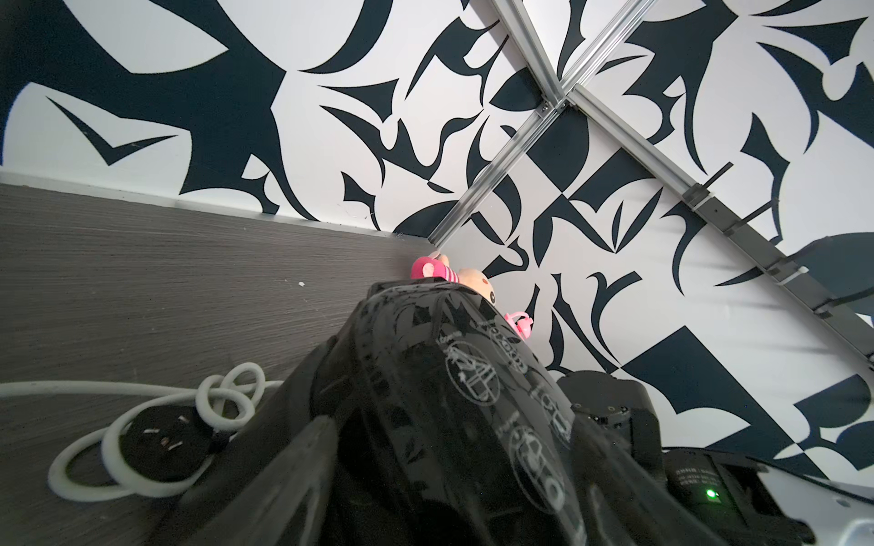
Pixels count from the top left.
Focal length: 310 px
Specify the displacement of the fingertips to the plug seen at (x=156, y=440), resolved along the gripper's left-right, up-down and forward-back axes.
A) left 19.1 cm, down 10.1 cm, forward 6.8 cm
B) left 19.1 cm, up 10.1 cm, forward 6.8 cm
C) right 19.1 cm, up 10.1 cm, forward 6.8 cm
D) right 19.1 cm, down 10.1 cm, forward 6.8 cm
A
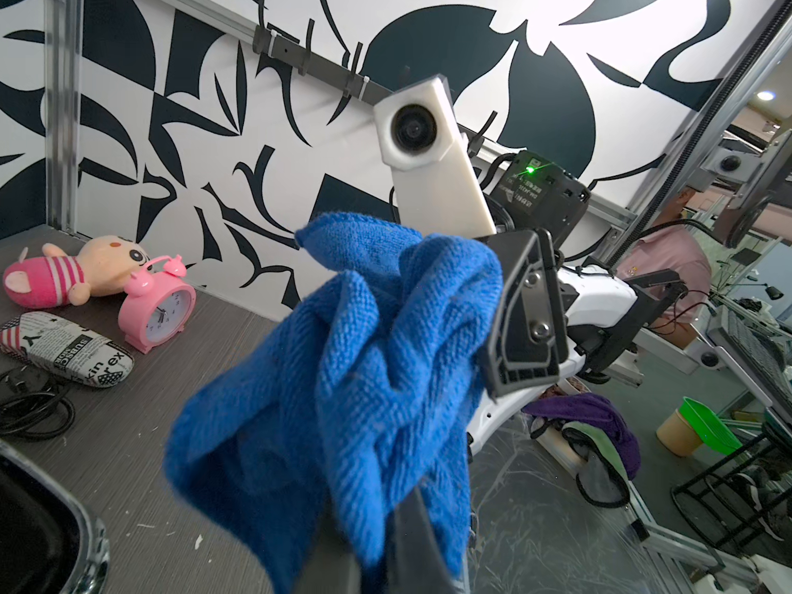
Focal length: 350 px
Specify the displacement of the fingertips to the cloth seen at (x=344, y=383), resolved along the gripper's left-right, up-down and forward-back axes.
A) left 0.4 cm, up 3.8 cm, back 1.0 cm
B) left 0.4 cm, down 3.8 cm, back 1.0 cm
A
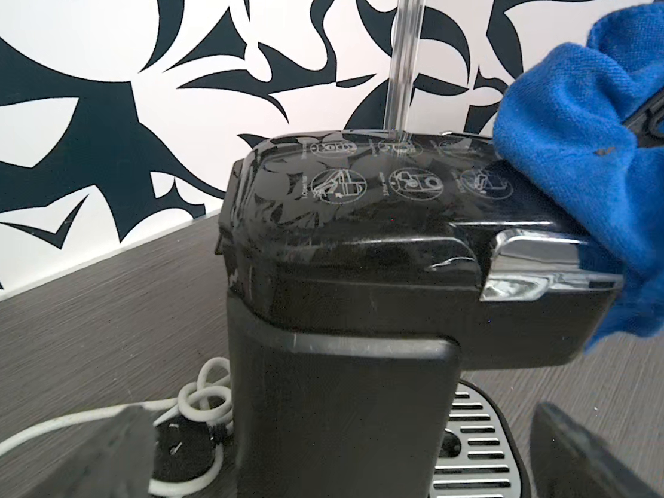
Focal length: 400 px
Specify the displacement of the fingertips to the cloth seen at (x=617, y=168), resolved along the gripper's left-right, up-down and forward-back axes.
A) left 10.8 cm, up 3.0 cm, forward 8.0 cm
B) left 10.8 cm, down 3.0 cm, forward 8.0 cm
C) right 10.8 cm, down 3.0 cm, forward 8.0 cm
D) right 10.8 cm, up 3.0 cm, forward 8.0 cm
D
